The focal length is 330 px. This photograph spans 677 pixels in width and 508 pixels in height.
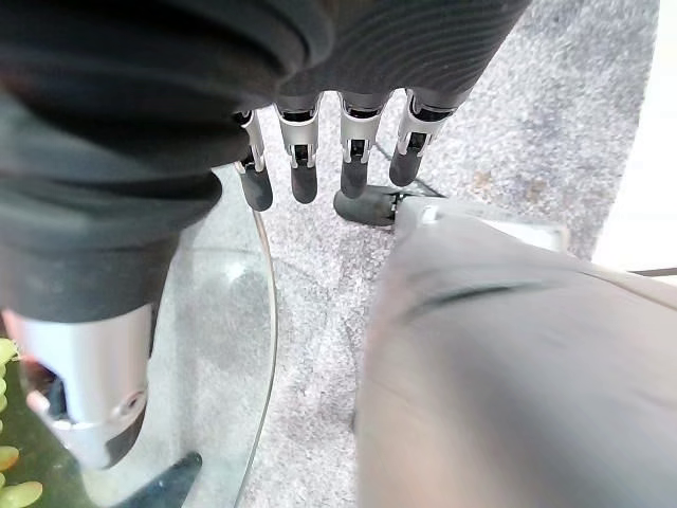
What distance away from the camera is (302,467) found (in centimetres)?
69.6

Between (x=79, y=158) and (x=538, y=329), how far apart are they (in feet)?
0.34

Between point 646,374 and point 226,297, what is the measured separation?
2.134 ft

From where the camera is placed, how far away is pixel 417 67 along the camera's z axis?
76 mm

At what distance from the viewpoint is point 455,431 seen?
4.02 inches

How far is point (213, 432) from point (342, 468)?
28.1 cm

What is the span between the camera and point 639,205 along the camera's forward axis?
56.5 cm

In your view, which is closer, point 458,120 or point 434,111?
point 434,111

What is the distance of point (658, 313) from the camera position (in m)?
0.09

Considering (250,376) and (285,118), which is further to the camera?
(250,376)

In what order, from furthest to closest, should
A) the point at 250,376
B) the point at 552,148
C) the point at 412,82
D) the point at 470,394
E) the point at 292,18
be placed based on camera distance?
1. the point at 250,376
2. the point at 552,148
3. the point at 470,394
4. the point at 412,82
5. the point at 292,18

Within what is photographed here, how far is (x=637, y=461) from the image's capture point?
0.07m

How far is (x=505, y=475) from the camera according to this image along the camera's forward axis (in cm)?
8.3

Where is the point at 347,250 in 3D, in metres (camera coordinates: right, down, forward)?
(0.049, -0.039, 0.627)

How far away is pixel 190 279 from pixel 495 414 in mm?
652

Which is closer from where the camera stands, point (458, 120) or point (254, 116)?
point (254, 116)

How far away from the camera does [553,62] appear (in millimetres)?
548

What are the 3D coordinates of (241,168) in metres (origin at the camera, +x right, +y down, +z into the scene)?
(-0.030, -0.039, 0.127)

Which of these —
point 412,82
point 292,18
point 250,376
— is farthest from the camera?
point 250,376

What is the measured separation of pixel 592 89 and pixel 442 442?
0.70 meters

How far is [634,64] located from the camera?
53.6 centimetres

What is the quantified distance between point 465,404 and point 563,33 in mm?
709

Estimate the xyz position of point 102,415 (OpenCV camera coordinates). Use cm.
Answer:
(-4.2, 2.8, 6.4)
